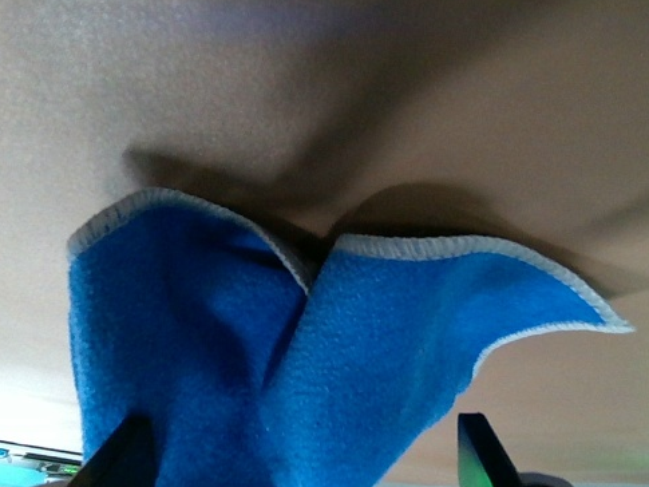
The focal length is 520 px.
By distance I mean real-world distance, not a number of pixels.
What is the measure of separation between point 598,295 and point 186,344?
14.0 centimetres

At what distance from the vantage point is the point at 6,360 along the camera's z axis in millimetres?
438

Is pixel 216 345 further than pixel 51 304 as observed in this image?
No

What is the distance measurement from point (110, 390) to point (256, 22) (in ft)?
0.350

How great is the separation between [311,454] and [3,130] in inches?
4.90

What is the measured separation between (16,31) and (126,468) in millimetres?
105

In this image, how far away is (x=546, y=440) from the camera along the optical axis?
0.446 m

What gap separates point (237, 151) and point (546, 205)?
0.271 feet

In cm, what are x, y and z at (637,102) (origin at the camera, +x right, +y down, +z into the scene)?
(6.3, -2.8, 10.0)

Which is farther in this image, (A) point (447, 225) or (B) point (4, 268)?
(B) point (4, 268)

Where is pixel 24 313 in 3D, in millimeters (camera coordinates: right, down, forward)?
(-171, 40, 301)

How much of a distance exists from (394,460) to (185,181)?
10.9 cm

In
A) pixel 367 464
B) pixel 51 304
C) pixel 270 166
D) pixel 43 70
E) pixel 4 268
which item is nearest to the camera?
pixel 43 70

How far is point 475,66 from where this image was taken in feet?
0.322

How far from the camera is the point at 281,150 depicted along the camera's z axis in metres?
0.131

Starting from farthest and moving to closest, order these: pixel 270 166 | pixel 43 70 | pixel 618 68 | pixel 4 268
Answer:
pixel 4 268
pixel 270 166
pixel 43 70
pixel 618 68

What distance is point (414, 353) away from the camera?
0.157 meters

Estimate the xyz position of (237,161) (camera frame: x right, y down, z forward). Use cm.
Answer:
(-2.3, -2.2, 13.7)

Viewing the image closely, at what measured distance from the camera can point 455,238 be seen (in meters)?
0.146

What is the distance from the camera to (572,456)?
0.505 meters

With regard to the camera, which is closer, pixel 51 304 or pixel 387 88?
pixel 387 88

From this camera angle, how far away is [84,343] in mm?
145

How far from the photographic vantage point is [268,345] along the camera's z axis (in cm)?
16.9
